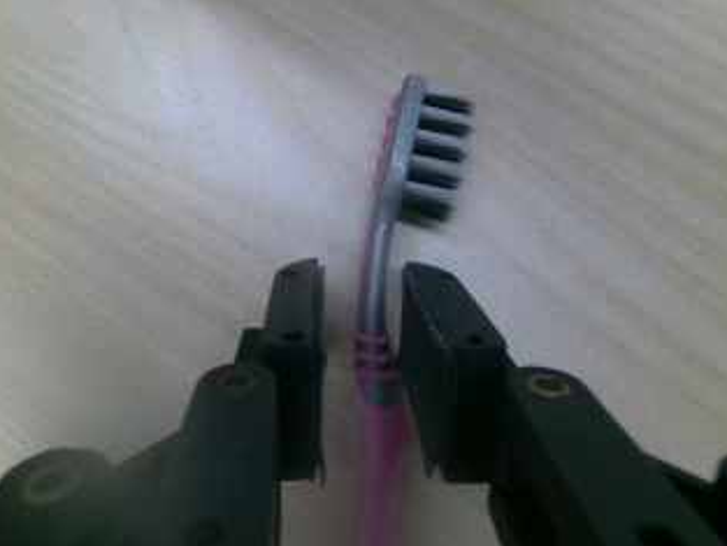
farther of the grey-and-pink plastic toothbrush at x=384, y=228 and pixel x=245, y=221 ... pixel x=245, y=221
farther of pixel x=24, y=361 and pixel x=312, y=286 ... pixel x=24, y=361
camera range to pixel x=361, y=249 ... 117 mm
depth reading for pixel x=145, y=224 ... 115 mm
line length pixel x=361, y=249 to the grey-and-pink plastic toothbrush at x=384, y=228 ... 27 mm
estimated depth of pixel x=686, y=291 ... 119 mm
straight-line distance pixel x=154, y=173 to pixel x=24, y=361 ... 54 mm
